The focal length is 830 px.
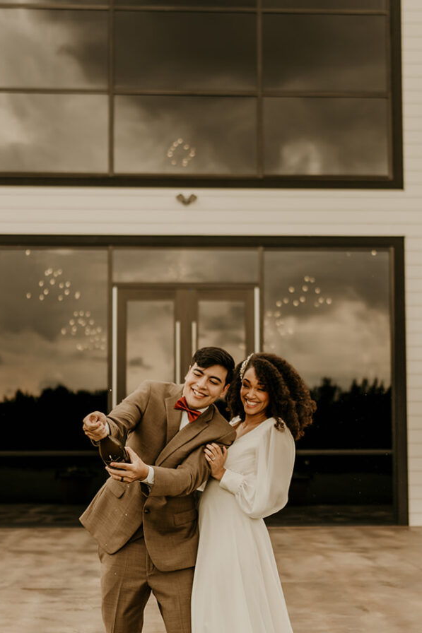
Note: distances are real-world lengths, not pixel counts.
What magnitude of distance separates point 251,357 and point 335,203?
6.96m

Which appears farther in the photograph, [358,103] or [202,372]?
[358,103]

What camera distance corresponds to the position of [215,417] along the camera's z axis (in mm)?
3386

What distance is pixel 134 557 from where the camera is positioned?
3.28 meters

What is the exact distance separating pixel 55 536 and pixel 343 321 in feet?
13.8

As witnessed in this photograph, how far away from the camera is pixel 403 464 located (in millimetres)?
9861

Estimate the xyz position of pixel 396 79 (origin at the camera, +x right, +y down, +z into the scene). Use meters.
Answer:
(2.28, -2.91, 10.32)

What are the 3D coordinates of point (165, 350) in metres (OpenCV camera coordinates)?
(-0.54, 0.41, 9.87)

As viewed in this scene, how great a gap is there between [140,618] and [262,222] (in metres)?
7.23

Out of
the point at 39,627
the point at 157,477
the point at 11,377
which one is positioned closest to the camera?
the point at 157,477

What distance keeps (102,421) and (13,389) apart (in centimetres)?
719

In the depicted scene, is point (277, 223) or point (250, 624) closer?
point (250, 624)

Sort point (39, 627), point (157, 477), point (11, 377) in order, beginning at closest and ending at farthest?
point (157, 477) < point (39, 627) < point (11, 377)

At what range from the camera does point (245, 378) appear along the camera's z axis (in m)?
3.40

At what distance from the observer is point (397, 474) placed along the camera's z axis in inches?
388

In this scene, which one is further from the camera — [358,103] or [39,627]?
[358,103]

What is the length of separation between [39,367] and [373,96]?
5238 millimetres

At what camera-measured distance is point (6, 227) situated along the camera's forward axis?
996 cm

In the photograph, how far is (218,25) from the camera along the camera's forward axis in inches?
406

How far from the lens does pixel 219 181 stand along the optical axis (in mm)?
10065

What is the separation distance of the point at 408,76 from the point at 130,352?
15.8 ft

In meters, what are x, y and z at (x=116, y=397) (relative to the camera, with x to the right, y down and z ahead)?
(-1.12, 0.96, 9.79)

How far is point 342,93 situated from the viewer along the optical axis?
10282 millimetres
